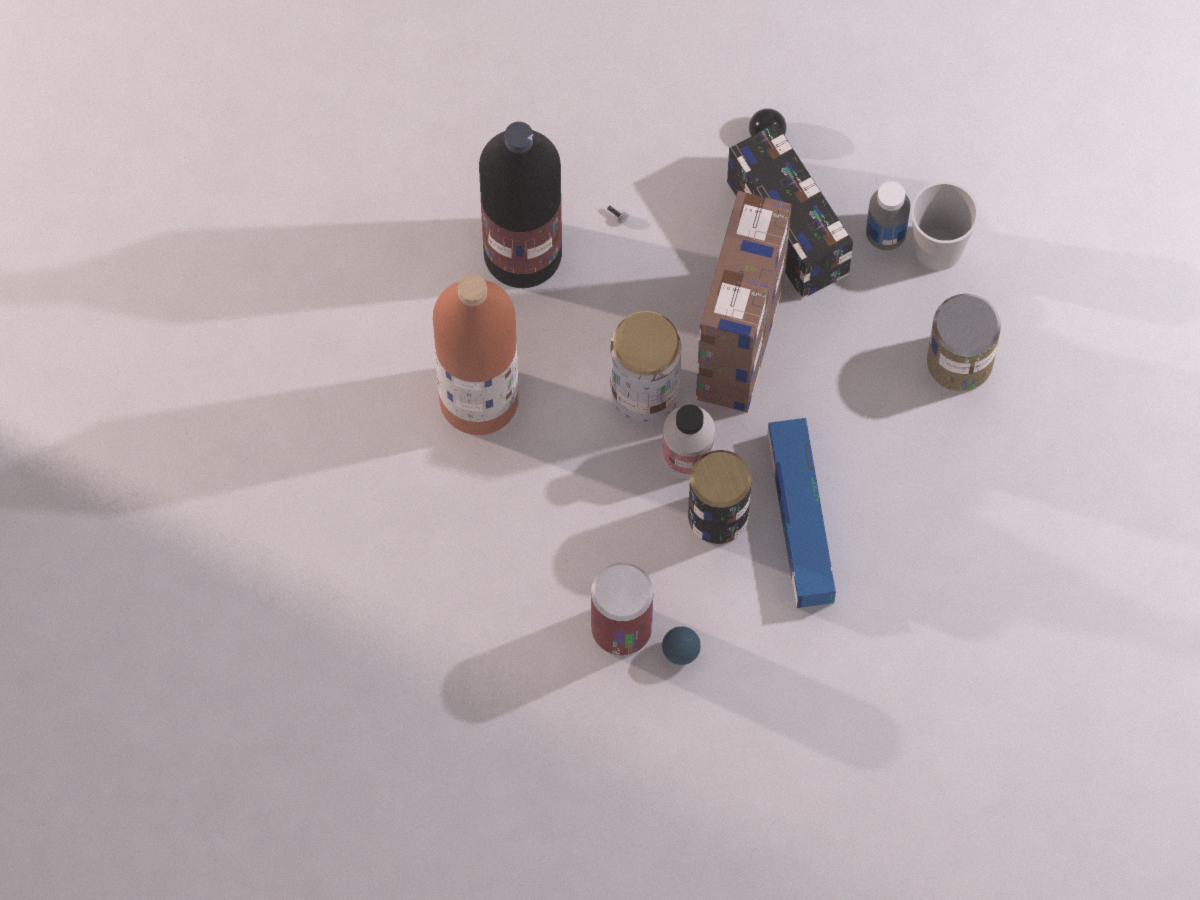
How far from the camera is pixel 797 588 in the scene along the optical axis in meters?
5.164

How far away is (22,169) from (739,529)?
917 millimetres

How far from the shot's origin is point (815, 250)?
524.8cm

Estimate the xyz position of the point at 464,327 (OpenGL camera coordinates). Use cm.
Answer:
(-14.3, 12.9, -502.9)

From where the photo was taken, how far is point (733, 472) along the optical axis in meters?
5.121

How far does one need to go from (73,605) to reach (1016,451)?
1047 millimetres

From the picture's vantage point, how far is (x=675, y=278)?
5336mm

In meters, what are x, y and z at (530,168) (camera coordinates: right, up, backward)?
(-0.074, 0.300, -5.089)

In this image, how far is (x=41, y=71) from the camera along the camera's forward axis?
5.428 metres

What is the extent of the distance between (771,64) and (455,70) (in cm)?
35.9

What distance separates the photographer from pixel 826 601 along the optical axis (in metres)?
5.187

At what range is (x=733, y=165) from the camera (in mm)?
5314

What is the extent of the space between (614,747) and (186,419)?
0.606 m

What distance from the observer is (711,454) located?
16.827 ft
